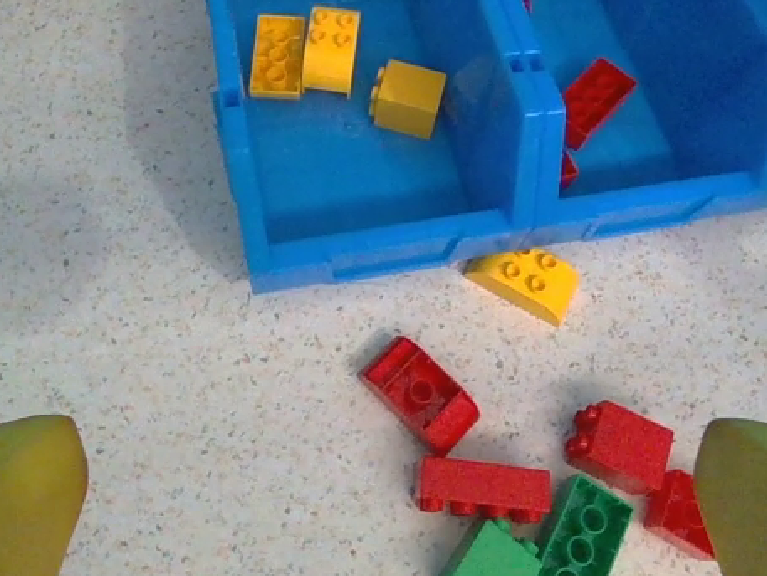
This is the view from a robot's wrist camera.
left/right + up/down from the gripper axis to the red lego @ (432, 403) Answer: The in-plane displacement from the gripper axis to the red lego @ (432, 403) amounts to 24 millimetres right and 175 millimetres down.
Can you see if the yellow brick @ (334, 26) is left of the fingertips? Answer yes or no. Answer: yes
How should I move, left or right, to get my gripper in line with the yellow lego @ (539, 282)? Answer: Right, as far as I can tell.
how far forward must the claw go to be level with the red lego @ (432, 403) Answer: I'd say 197 millimetres.
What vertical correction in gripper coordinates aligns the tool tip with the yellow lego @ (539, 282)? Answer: In the tool frame, the vertical correction needed to align with the yellow lego @ (539, 282) is 134 millimetres down.
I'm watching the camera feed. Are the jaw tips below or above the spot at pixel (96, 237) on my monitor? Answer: In the photo, the jaw tips are below the spot at pixel (96, 237).
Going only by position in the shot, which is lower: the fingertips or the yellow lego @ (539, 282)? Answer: The fingertips are lower in the shot.
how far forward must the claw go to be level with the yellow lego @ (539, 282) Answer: 253 millimetres ahead.
